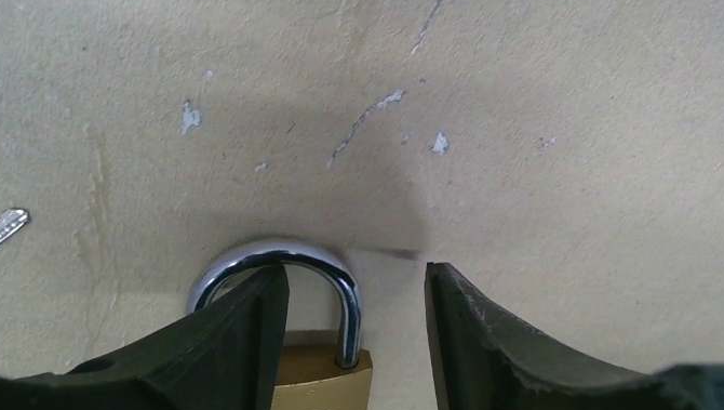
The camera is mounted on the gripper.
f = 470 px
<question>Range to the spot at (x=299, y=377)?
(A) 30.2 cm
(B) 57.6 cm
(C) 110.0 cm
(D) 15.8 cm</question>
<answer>D</answer>
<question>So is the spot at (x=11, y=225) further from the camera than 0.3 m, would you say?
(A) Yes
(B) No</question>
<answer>B</answer>
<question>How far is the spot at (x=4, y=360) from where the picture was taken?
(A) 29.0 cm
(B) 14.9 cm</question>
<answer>B</answer>
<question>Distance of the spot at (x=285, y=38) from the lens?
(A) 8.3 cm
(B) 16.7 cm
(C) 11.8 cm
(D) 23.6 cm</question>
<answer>C</answer>
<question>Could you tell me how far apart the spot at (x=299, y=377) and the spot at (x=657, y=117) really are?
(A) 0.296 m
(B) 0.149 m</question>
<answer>B</answer>
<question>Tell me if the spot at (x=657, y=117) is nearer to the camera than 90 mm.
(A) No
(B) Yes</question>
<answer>A</answer>
